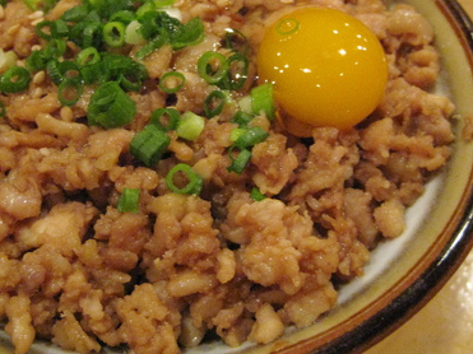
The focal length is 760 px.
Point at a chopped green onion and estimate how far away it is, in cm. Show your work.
Location: (110, 106)
Edge pixels: (88, 106), (135, 107)
Span in the image = √((135 − 88)² + (107 − 106)²) = 47 px
Real span ≈ 1.2 cm
Distance from the camera = focal length × real span ÷ span in the image = 760 × 1.2 ÷ 47 = 19.4 cm
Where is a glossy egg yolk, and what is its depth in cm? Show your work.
Location: (323, 66)
Edge pixels: (267, 27), (378, 103)
Span in the image = √((378 − 267)² + (103 − 27)²) = 135 px
Real span ≈ 3.7 cm
Distance from the camera = focal length × real span ÷ span in the image = 760 × 3.7 ÷ 135 = 20.8 cm
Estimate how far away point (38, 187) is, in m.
0.193
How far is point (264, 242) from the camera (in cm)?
18.1
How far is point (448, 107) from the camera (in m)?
0.206
